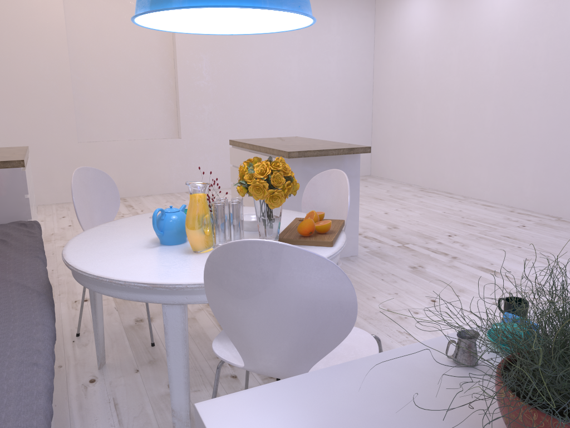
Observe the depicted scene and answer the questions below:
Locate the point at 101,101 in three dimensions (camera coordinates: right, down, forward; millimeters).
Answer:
(-2220, -1357, 5974)

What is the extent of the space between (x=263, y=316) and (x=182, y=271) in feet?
1.50

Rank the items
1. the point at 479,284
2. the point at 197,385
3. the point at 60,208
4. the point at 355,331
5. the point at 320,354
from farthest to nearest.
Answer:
the point at 60,208
the point at 479,284
the point at 197,385
the point at 355,331
the point at 320,354

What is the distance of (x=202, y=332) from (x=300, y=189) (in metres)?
1.32

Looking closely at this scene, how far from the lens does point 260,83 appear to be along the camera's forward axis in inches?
262

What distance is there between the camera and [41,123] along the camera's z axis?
5.62 m

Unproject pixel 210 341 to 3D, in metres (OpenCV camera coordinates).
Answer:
(-0.37, 0.64, 2.48)

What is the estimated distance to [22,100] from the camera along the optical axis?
549 centimetres

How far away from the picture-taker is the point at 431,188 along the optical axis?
6524 mm

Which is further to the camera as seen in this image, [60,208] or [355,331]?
[60,208]

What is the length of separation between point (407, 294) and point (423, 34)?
4.45m

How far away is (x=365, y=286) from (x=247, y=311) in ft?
6.51

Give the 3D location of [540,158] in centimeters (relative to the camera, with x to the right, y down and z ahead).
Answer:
(260, -56, 503)

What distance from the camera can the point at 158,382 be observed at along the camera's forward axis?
2126mm

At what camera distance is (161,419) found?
1877 mm

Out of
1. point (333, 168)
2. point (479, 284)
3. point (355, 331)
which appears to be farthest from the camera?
point (333, 168)

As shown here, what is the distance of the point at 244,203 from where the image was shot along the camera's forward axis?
4.08 m

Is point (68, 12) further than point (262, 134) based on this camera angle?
No

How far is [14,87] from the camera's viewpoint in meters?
5.44

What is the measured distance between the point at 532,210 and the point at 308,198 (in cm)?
360

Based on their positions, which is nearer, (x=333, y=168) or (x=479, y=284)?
(x=479, y=284)

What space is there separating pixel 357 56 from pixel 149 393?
6.20 meters

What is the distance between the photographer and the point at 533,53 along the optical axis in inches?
195
